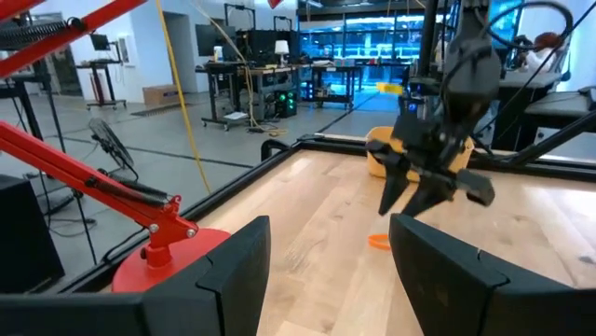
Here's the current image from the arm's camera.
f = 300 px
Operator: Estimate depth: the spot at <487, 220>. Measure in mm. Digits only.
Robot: 461
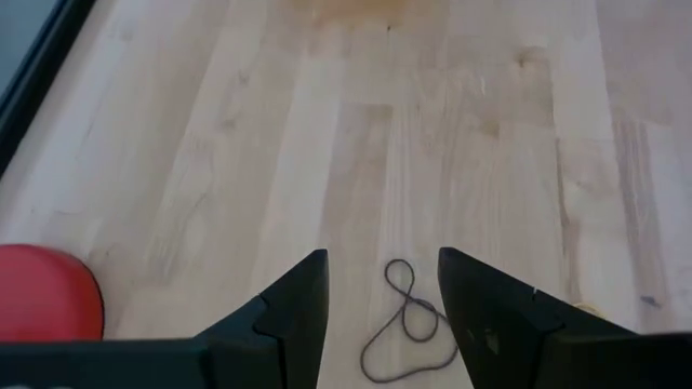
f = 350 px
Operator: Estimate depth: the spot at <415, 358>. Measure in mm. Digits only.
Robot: 241
